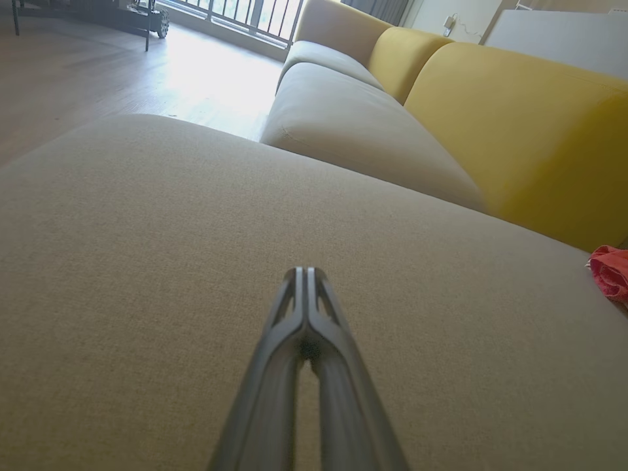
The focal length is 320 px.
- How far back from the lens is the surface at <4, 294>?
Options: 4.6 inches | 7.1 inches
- 7.1 inches
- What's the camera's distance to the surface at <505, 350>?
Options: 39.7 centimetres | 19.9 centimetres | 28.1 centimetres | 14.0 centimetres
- 28.1 centimetres
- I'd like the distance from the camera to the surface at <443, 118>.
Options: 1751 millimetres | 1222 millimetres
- 1222 millimetres
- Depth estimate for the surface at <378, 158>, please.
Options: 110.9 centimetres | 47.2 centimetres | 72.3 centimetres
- 72.3 centimetres
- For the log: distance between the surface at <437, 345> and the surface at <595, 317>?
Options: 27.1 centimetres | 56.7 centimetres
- 27.1 centimetres
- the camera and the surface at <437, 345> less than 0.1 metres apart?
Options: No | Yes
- No
